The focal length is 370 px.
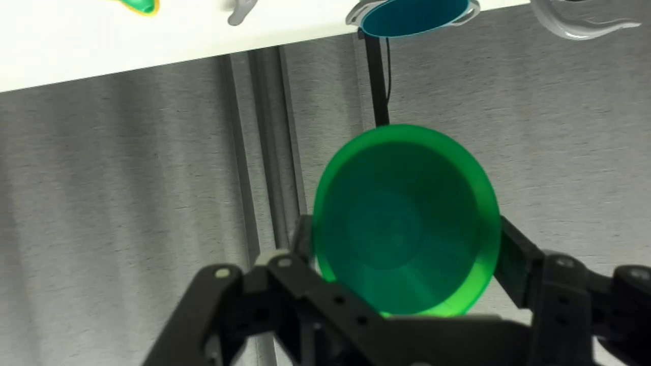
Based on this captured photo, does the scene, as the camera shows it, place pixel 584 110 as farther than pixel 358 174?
Yes

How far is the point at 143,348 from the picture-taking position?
1153mm

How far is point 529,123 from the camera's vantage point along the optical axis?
103.6 centimetres

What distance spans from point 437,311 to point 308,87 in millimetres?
979

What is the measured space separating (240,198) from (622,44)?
1130mm

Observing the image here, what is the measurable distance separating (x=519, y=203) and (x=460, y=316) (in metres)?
1.084

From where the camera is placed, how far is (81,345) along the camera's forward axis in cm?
116.6

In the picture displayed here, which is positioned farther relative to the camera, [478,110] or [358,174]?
[478,110]

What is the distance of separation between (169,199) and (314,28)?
2.463 ft

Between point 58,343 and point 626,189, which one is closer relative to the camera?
point 626,189

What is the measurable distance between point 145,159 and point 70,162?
0.239m

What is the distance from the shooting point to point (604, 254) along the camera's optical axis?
103.8 centimetres

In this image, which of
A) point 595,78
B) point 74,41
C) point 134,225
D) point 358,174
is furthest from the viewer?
point 134,225

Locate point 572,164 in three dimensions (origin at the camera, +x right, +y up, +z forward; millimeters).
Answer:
(681, 53, 1032)

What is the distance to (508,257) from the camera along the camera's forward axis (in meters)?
0.140

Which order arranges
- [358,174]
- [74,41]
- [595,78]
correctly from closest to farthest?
[358,174]
[74,41]
[595,78]

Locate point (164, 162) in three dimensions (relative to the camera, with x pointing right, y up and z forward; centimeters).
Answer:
(-48.8, 6.3, 112.2)

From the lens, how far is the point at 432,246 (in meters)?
0.166

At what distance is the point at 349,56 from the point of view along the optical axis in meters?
1.054

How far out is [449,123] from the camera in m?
1.055

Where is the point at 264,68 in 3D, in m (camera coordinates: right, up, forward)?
(-0.179, 0.335, 1.079)

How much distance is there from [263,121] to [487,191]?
0.984 m

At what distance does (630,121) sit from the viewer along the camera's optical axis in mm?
1010
